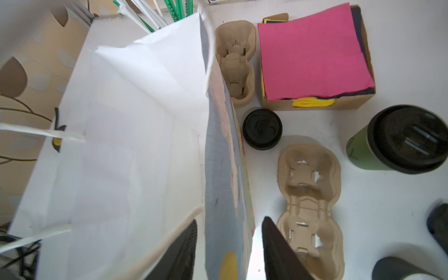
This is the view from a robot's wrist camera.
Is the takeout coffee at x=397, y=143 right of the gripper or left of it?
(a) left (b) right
b
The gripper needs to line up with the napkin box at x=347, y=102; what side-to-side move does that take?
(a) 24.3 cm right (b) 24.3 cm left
a
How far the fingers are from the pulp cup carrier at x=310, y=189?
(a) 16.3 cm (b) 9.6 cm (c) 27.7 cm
c
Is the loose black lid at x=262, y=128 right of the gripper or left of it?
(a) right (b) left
a
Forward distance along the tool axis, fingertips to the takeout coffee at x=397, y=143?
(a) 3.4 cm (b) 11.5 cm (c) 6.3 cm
b
